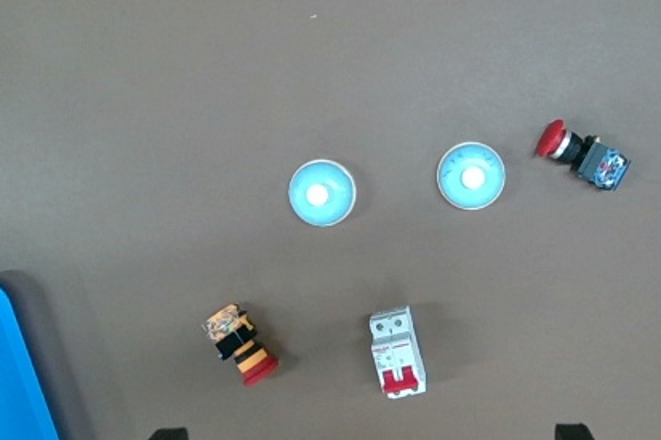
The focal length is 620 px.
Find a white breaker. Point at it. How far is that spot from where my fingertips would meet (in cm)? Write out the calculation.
Where the fingertips would meet: pixel (372, 437), depth ≈ 16.4 cm
White breaker: pixel (397, 352), depth ≈ 54.8 cm
Ahead = object depth − fingertip depth = 54.8 − 16.4 = 38.4 cm
Right of the fingertips ≈ -0.3 cm
Down from the fingertips ≈ 6.5 cm
Total distance = √(ahead² + right² + down²) = √(38.4² + (-0.3)² + 6.5²) = 38.9 cm
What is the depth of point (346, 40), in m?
0.584
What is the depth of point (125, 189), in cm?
60.7
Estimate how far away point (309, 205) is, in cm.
57.7
